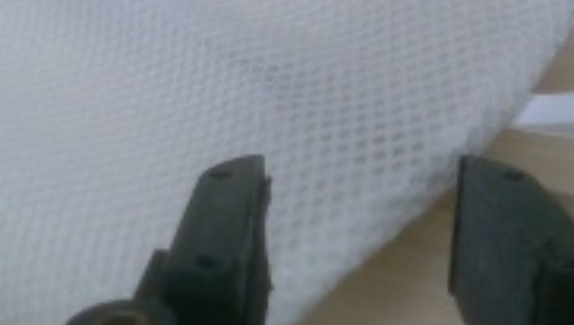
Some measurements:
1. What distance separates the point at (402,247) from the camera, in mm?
177
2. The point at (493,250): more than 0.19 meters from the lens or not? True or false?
False.
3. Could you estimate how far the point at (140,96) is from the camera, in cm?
18.1
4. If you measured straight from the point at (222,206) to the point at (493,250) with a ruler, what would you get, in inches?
1.4
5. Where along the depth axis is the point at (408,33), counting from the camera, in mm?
168
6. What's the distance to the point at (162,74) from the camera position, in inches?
7.2
